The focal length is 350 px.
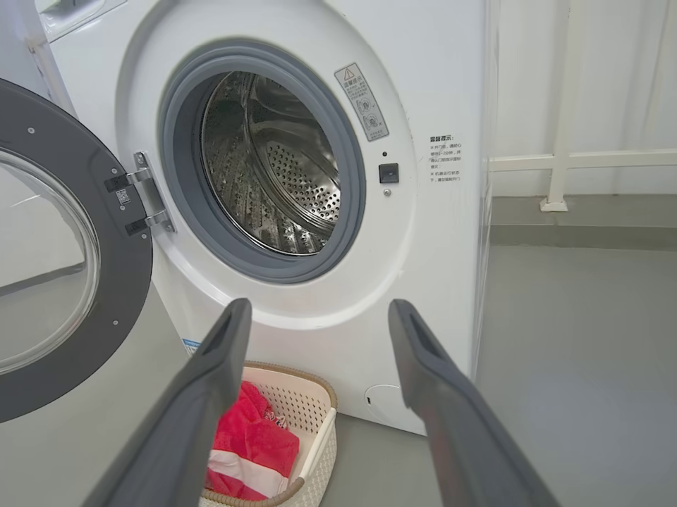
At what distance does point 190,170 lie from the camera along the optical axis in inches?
20.70

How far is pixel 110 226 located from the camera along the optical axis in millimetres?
481

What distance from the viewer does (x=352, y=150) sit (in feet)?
1.27

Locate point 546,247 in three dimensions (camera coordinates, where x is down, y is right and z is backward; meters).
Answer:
(-0.016, 0.560, -0.977)

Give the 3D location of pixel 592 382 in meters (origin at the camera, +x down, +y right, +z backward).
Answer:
(0.218, 0.428, -0.612)

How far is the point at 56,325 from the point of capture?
0.44 metres

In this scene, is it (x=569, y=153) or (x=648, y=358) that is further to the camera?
(x=569, y=153)

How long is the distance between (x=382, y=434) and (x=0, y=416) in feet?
1.81

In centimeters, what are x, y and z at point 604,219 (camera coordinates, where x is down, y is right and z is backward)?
(-8.9, 68.7, -93.8)

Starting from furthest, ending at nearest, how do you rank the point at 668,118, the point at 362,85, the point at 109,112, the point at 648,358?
the point at 668,118
the point at 648,358
the point at 109,112
the point at 362,85

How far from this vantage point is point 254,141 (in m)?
0.74

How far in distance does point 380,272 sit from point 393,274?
0.081 feet

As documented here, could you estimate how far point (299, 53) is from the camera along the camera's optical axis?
1.180ft

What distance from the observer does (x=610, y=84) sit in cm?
86.4

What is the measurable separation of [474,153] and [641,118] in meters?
0.86

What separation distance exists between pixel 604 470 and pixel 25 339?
0.80m

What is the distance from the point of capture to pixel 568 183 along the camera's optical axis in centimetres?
104.8

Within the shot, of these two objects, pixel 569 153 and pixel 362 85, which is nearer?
pixel 362 85

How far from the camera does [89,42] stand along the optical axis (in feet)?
1.40

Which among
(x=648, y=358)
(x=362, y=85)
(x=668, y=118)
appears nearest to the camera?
(x=362, y=85)

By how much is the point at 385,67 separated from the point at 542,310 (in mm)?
671

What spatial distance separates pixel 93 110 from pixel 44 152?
0.12 metres
